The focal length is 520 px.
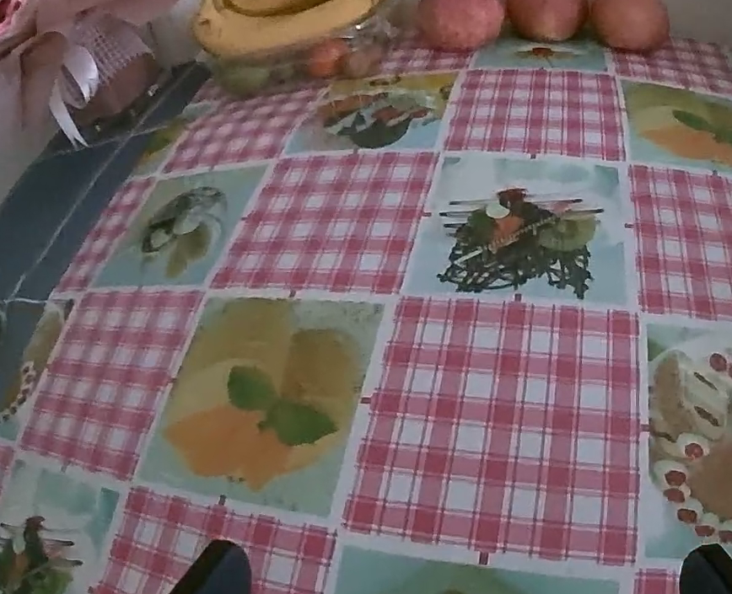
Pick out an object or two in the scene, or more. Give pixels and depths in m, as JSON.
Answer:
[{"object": "table", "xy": [495, 424], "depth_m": 0.215}]

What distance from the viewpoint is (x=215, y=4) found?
0.444 meters

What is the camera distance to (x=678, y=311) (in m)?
0.225

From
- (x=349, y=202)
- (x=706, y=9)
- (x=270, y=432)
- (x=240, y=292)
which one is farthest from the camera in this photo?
(x=706, y=9)

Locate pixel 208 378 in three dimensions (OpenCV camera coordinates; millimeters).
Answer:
(-87, 41, 271)

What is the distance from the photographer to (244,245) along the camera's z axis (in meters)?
0.332

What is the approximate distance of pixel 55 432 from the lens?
28.1 centimetres

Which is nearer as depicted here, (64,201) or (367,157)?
(367,157)

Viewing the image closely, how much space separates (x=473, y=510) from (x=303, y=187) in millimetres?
244

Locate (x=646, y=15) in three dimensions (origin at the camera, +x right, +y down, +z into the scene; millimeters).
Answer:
(228, -265, 364)

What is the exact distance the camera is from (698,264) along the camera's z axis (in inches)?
9.46

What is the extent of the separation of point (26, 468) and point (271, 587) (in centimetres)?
20.0

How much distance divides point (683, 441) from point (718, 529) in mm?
43

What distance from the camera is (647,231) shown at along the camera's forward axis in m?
0.262

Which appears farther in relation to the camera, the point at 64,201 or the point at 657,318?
the point at 64,201

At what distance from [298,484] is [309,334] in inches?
3.22

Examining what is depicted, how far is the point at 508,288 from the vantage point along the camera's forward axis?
0.258 m

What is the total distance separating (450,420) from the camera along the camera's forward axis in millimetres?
222
